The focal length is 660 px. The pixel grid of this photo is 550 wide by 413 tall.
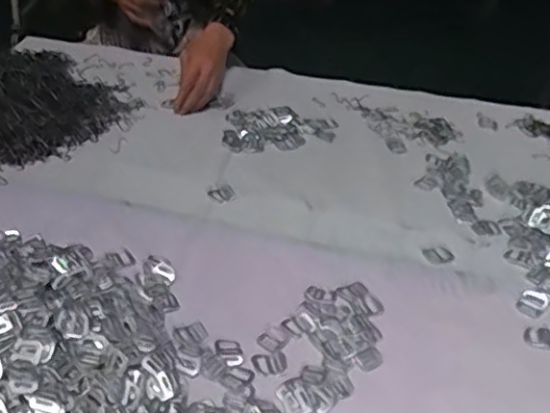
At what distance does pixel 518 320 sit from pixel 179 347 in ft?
1.19

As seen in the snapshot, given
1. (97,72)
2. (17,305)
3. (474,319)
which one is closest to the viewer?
(17,305)

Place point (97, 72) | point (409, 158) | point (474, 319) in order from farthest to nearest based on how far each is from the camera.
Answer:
point (97, 72) > point (409, 158) > point (474, 319)

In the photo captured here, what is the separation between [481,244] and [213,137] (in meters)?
0.38

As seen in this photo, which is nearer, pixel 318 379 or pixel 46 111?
pixel 318 379

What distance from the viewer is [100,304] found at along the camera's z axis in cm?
66.3

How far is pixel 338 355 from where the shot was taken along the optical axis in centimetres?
68.7

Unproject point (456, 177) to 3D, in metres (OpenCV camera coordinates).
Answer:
(0.242, -0.041, 0.974)

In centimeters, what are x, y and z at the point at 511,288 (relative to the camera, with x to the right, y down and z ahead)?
(25.5, 8.9, 80.6)

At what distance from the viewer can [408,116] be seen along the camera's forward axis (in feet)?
3.63

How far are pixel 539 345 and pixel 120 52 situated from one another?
81.4cm

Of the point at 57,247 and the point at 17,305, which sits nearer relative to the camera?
the point at 17,305

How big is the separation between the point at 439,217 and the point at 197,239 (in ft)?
1.02

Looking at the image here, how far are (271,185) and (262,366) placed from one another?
0.31 m

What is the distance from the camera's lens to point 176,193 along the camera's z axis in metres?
0.85

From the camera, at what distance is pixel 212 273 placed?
756 millimetres

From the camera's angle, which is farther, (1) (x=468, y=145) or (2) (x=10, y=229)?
(1) (x=468, y=145)

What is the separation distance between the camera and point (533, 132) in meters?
1.10

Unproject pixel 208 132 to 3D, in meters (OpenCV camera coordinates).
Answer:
(-0.101, -0.111, 0.985)

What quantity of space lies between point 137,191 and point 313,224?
0.23 metres

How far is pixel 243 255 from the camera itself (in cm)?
78.4

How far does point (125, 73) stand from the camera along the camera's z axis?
113.1 cm

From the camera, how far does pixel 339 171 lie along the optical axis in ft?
3.15
